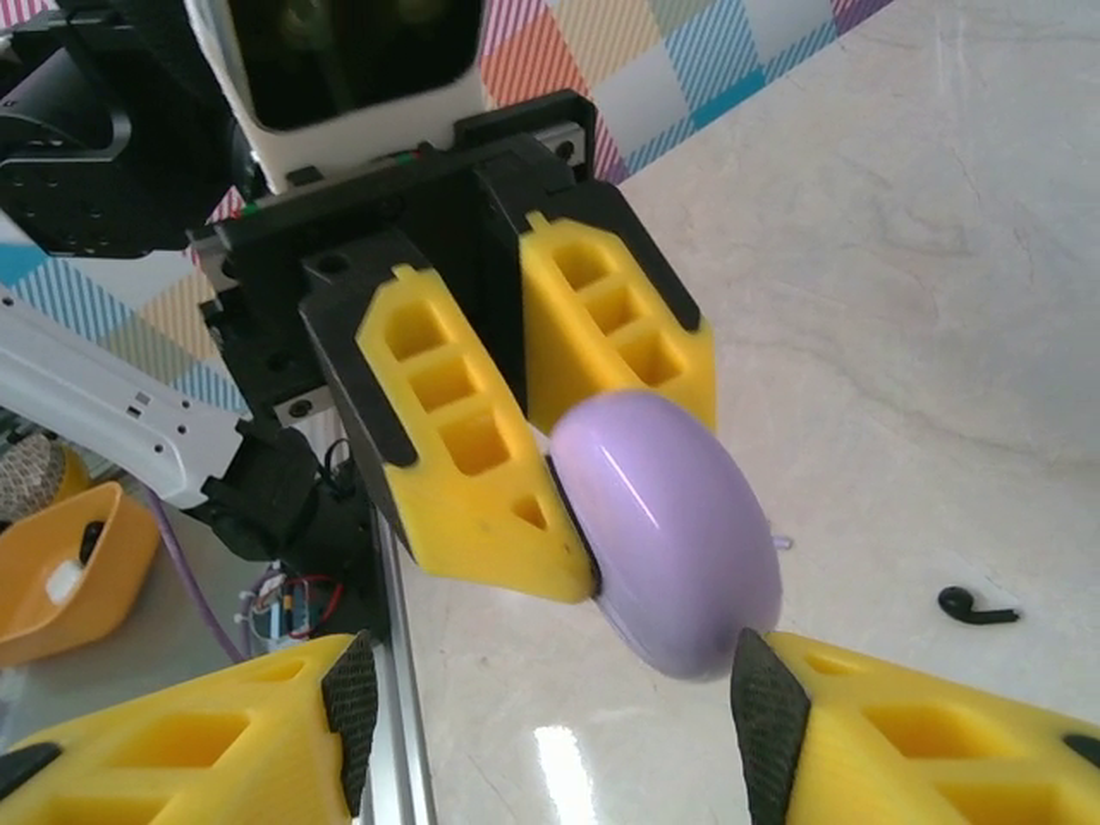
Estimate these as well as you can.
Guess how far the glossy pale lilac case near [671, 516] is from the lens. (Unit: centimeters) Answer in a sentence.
The glossy pale lilac case near [671, 516] is at a depth of 9.3 centimeters.
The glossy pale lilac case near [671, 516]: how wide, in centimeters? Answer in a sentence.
Edge to edge, the glossy pale lilac case near [671, 516] spans 2.5 centimeters.
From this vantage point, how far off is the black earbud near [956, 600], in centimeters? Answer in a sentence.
The black earbud near [956, 600] has a depth from the camera of 32.6 centimeters.
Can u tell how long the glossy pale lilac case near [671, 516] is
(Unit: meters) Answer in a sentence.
The overall length of the glossy pale lilac case near [671, 516] works out to 0.045 meters.
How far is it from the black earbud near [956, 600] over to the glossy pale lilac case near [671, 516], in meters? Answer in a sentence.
The glossy pale lilac case near [671, 516] lies at a distance from the black earbud near [956, 600] of about 0.307 meters.
